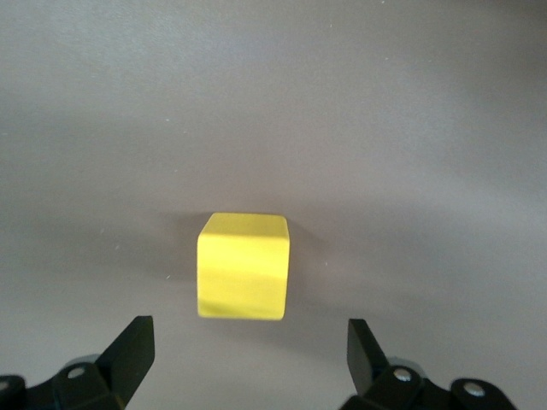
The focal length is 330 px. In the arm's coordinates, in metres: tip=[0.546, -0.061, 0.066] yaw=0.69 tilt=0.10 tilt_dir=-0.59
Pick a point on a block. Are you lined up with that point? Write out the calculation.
Block: pixel (244, 265)
Going straight down, the gripper lands at: (254, 307)
Error right in the picture ≈ -0.006 m
Error up in the picture ≈ 0.024 m
Picture right, in the arm's axes = (cos(yaw), sin(yaw)) = (cos(0.69), sin(0.69)) = (0.771, 0.637)
Picture up, in the arm's axes = (-sin(yaw), cos(yaw)) = (-0.637, 0.771)
Move = error right · picture right + error up · picture up = -0.006 · (0.771, 0.637) + 0.024 · (-0.637, 0.771) = (-0.020, 0.015) m
Target = tip + move = (0.546, -0.061) + (-0.020, 0.015) = (0.526, -0.046) m
Length of the move = √((-0.020)² + 0.015²) = 0.025 m
Lined up (within 0.02 m)? 0.025 ≥ 0.02, so no
